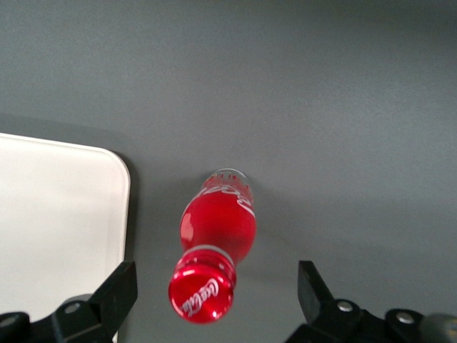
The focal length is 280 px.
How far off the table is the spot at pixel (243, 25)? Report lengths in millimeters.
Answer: It's 0 mm up.
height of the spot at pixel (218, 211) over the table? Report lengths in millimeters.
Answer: Its height is 129 mm.
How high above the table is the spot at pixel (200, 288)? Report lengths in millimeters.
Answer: It's 185 mm up.
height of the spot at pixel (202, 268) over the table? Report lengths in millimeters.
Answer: Its height is 183 mm.
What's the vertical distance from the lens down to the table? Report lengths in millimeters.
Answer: It's 292 mm up.
